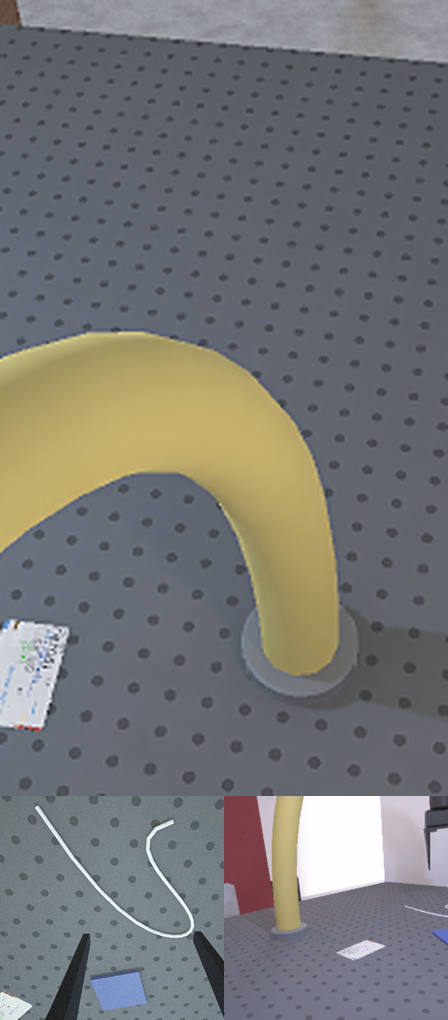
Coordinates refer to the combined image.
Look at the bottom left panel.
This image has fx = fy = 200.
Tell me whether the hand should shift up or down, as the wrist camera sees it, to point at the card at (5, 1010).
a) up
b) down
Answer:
b
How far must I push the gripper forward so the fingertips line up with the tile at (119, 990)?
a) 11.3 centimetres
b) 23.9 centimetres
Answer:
a
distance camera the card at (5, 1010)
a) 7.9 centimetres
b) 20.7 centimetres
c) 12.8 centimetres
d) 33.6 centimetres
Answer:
d
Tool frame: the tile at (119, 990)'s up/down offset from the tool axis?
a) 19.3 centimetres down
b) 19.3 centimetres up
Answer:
a
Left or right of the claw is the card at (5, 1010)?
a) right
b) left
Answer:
b
